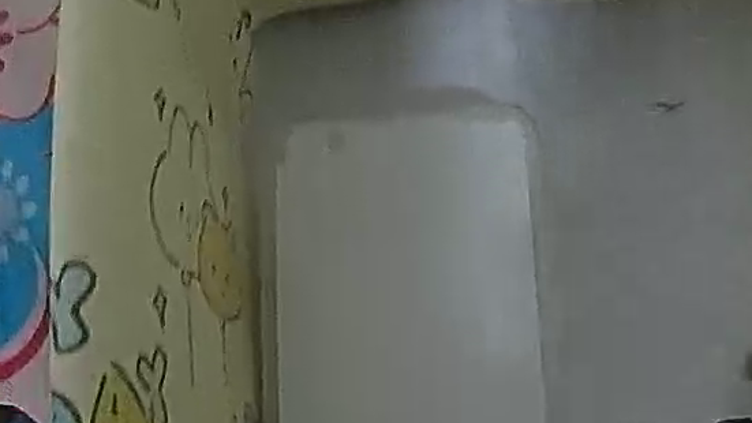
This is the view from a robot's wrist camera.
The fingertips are 2.5 inches off the table.
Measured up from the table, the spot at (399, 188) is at 1.5 inches.
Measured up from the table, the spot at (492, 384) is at 1.6 inches.
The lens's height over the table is 7.8 inches.
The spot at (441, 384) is 1.6 inches above the table.
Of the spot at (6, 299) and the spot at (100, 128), the spot at (100, 128) is higher.
